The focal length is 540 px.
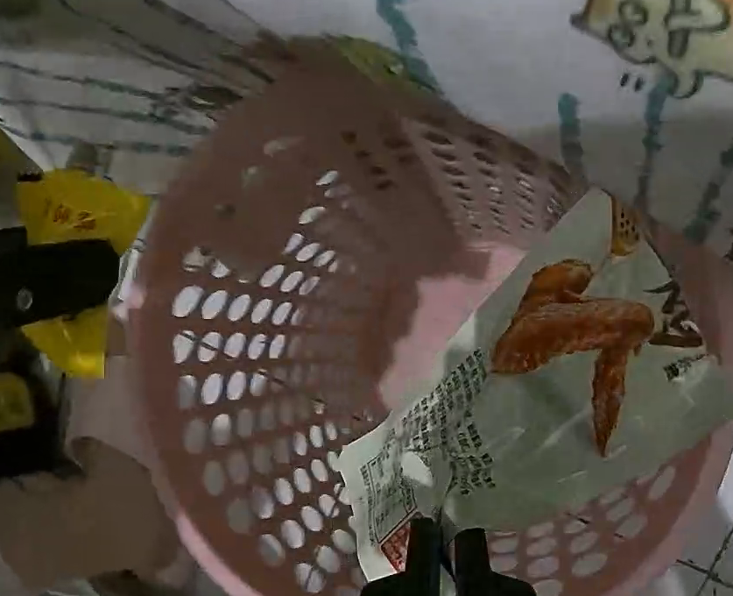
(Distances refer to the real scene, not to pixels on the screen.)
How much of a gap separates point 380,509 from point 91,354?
9.4cm

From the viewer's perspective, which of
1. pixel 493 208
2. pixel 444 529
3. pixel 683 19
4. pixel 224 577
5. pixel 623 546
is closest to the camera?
pixel 683 19

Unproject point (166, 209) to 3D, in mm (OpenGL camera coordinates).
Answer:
(-86, 40, -220)

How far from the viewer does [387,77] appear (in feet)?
0.357

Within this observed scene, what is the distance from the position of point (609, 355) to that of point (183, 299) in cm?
20.0

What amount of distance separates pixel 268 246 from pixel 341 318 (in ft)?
0.343

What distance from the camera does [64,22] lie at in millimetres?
116

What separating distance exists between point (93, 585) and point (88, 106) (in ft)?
1.379

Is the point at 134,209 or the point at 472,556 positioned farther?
the point at 134,209

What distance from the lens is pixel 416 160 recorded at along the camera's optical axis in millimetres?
277

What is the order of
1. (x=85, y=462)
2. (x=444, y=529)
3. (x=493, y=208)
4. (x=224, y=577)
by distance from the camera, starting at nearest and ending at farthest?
(x=444, y=529) → (x=224, y=577) → (x=493, y=208) → (x=85, y=462)

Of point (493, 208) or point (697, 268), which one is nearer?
point (697, 268)

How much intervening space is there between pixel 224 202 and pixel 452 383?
0.487 feet

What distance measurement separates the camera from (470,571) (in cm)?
9.3

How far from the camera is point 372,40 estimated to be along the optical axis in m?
0.093

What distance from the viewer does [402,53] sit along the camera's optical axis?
0.306 feet

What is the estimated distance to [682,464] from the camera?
0.158 metres

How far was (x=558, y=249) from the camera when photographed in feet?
0.440

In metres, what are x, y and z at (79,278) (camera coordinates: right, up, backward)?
(-0.076, 0.008, -0.128)

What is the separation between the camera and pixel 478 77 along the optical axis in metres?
0.091

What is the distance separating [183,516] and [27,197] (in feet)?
0.471

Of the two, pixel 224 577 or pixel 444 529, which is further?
pixel 224 577

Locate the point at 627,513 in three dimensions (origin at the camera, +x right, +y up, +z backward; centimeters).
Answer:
(10.2, -8.3, -18.1)
